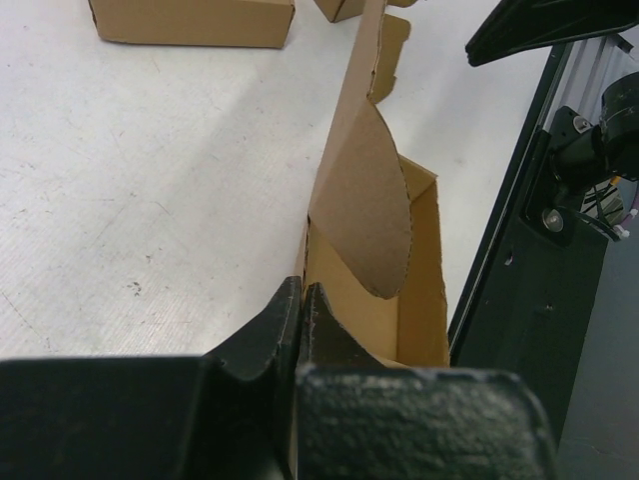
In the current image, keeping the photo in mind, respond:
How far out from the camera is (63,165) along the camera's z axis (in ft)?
1.064

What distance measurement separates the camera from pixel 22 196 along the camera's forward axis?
30.9cm

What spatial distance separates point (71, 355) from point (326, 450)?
32.5 cm

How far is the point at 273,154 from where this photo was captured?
0.383 m

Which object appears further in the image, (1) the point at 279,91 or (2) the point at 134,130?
(1) the point at 279,91

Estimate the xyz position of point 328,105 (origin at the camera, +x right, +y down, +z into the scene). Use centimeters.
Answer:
(1.2, -14.8, 41.8)

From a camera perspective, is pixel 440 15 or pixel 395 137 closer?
pixel 395 137

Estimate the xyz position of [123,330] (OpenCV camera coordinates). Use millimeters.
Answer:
(-151, 67, 303)

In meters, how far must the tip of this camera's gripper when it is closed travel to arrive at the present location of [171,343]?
0.205

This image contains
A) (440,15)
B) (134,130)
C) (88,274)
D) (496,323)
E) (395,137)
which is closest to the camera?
(88,274)

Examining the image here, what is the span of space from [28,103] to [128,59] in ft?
0.309

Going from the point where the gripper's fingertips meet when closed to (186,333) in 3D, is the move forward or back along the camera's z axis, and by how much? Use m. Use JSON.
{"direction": "forward", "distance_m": 0.166}

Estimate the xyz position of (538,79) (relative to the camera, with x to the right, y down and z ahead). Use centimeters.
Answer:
(30.2, -22.5, 53.0)

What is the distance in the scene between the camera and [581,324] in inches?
16.97

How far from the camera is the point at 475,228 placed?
428 millimetres

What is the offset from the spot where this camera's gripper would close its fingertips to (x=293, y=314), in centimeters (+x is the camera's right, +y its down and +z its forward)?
(-0.2, 0.2, -4.3)

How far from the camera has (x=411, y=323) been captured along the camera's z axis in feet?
0.934

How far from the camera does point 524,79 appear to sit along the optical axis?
0.522 m

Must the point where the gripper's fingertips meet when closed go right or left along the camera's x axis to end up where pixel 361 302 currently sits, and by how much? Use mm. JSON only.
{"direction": "right", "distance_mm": 38}

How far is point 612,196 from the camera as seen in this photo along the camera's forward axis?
1.643ft

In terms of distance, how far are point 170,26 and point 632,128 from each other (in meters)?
0.455

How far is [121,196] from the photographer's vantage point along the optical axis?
1.086ft

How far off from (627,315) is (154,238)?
52.7 centimetres

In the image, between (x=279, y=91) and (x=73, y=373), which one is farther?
(x=279, y=91)

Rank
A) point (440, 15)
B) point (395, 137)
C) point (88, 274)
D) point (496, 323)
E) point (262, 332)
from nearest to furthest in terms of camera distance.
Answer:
point (262, 332)
point (88, 274)
point (496, 323)
point (395, 137)
point (440, 15)

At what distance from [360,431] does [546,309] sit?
1.533 ft

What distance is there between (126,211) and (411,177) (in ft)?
0.794
